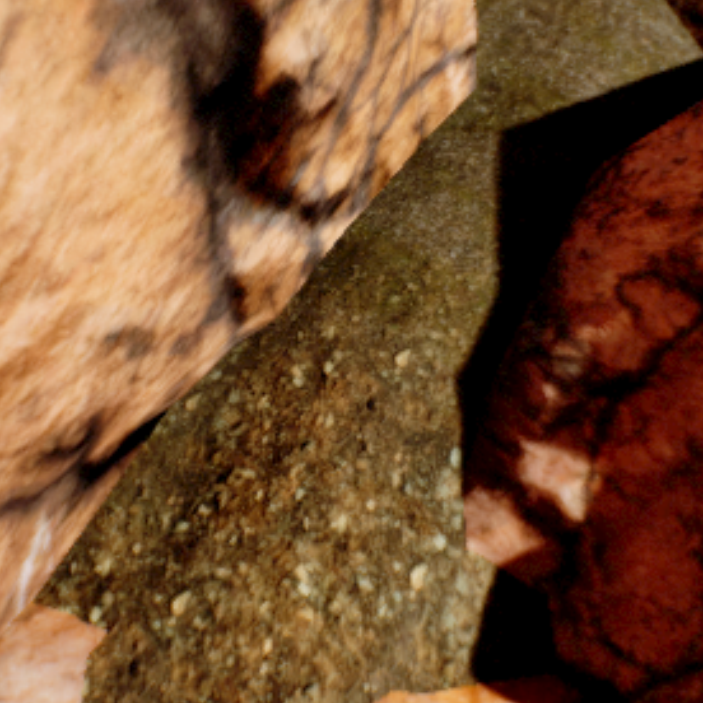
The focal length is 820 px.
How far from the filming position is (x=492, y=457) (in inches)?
323

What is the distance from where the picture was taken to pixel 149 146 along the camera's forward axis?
528 centimetres

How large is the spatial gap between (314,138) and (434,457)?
334 centimetres

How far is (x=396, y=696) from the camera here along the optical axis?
7.54 meters

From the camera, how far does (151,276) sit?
6.34m

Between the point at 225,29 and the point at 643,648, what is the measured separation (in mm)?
6236

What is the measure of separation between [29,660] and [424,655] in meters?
3.50

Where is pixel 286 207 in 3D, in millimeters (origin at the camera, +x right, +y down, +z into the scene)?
(-652, -1462, 7960)

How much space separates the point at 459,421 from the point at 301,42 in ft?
13.5

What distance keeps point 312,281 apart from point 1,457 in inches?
175

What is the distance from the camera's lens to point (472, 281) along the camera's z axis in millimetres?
9208

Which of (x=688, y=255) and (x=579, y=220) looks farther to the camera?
(x=579, y=220)

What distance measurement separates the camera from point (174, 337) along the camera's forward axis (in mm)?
7393

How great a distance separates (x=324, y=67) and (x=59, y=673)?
585 centimetres

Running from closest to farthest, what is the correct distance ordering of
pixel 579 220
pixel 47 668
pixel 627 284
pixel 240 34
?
pixel 240 34 → pixel 47 668 → pixel 627 284 → pixel 579 220

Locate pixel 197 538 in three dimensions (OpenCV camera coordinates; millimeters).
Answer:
(-1504, 1757, 8171)

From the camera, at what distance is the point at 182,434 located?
8859 millimetres

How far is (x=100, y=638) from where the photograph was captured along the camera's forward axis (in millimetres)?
7807

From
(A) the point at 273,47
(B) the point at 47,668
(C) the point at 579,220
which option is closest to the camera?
(A) the point at 273,47

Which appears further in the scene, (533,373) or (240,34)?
(533,373)

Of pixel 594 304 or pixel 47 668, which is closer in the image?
pixel 47 668

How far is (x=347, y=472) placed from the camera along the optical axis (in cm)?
822

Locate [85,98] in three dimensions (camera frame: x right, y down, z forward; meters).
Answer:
(-1.51, -1.45, 4.45)
